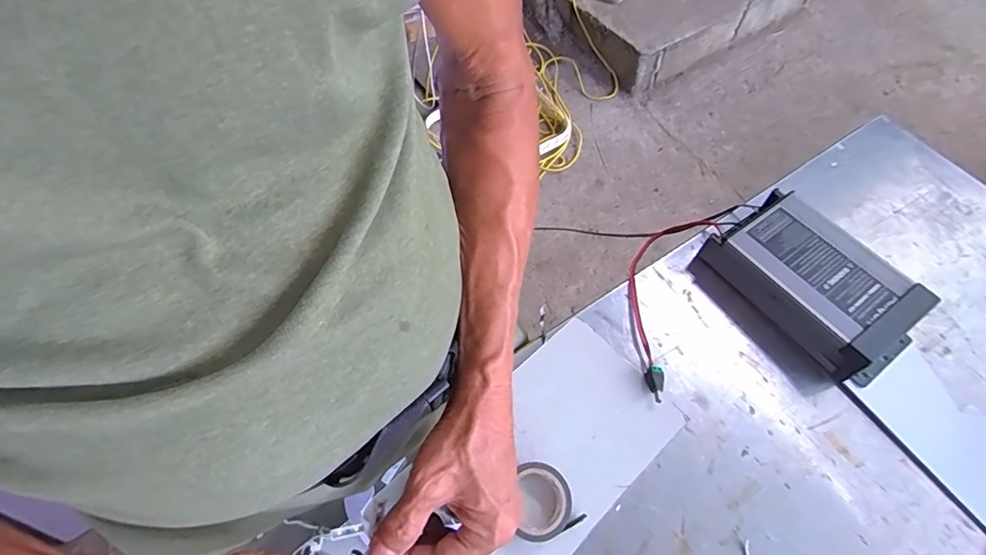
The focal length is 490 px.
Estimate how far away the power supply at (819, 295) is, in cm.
48.6
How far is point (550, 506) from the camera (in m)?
0.386
